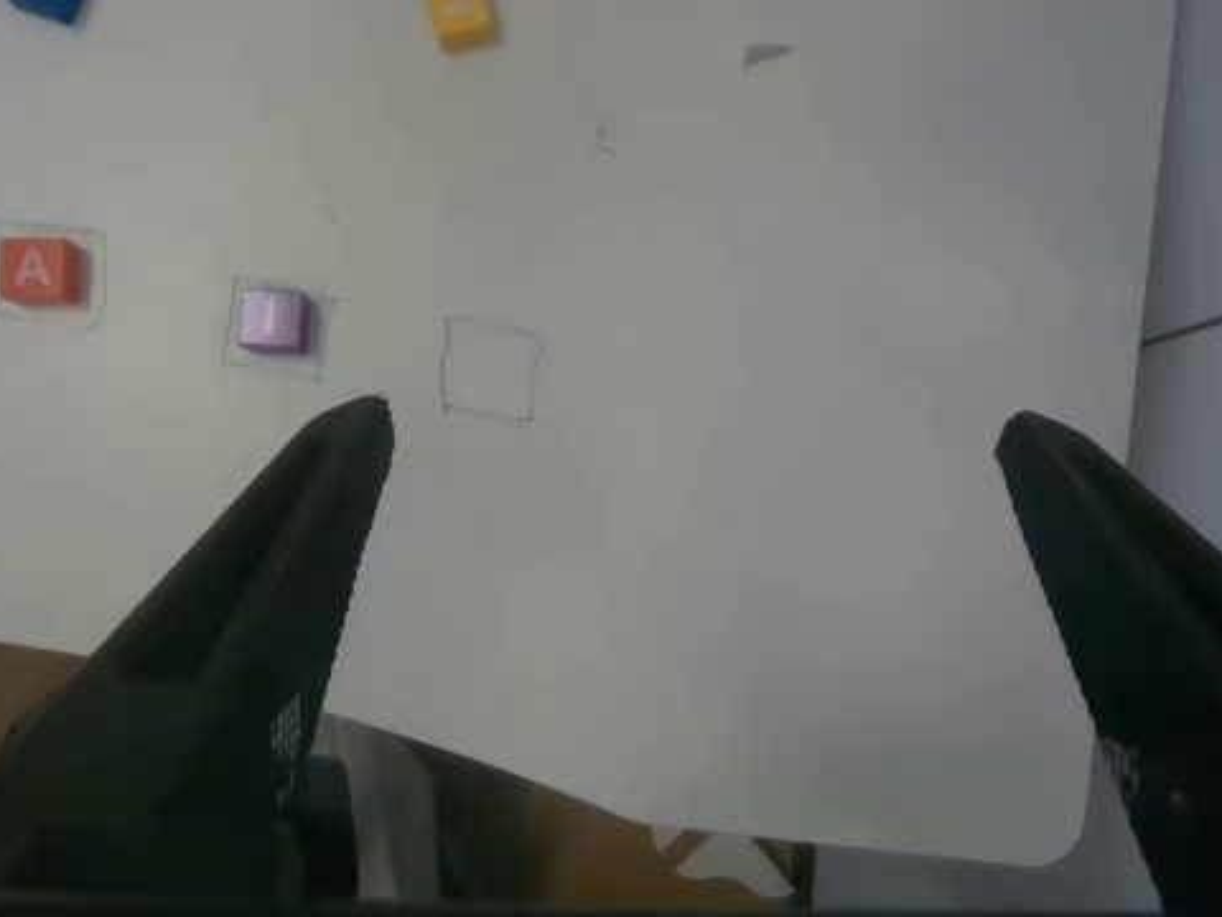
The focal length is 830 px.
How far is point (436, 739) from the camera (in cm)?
42.3
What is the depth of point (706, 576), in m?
0.44
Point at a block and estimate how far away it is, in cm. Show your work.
Location: (39, 263)
Endpoints: (40, 238), (40, 304)
Size in the image = 304 − 238 = 66 px
True size ≈ 3.2 cm
Distance = focal length × true size / size in the image = 830 × 3.2 / 66 = 40.2 cm
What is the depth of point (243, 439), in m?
0.42
